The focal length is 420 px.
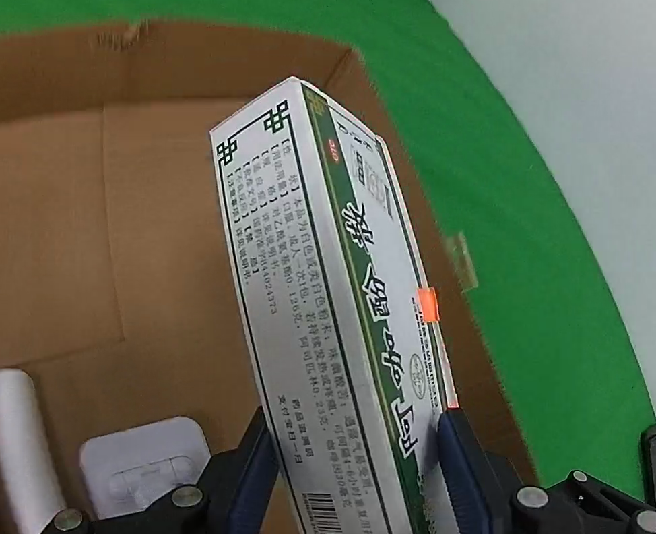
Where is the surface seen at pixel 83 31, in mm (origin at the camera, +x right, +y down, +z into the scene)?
(-158, -154, 200)

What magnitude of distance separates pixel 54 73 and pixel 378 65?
357 mm

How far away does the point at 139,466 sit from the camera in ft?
0.522

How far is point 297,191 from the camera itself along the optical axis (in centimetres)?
10.8

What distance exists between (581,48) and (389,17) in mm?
293

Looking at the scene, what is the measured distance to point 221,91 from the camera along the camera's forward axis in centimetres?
30.0

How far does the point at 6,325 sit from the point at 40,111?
157 millimetres

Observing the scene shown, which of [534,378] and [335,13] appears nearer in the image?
[534,378]

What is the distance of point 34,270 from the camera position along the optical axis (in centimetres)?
19.2

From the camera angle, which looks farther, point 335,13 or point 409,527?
point 335,13

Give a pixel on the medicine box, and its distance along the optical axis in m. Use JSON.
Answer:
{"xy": [328, 327], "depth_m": 0.100}

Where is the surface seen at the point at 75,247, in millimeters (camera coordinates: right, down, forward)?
(-148, -15, 209)

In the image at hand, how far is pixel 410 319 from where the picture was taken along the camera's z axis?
122mm

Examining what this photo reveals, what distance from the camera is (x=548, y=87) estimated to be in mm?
534

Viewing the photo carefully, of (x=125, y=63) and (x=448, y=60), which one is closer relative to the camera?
(x=125, y=63)

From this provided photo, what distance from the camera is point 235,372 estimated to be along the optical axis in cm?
22.1

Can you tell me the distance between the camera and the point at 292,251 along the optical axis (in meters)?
0.107

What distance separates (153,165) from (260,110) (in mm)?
166
